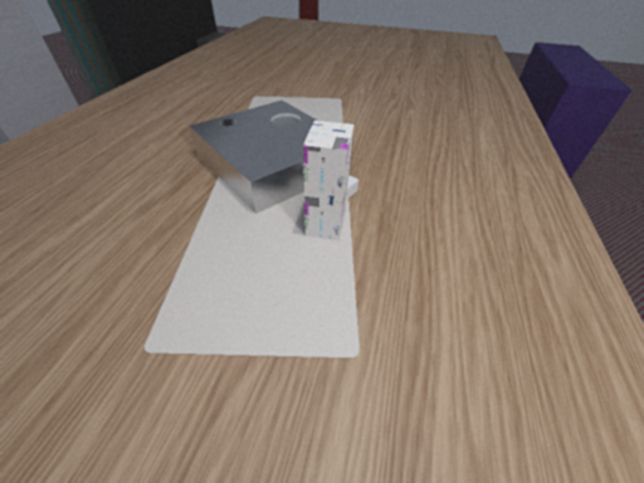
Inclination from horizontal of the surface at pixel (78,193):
0 degrees
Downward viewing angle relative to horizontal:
45 degrees
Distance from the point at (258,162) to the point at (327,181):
13 cm
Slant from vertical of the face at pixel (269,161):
90 degrees
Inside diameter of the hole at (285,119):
5 cm
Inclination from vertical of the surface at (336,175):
0 degrees
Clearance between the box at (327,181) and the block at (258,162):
4 cm
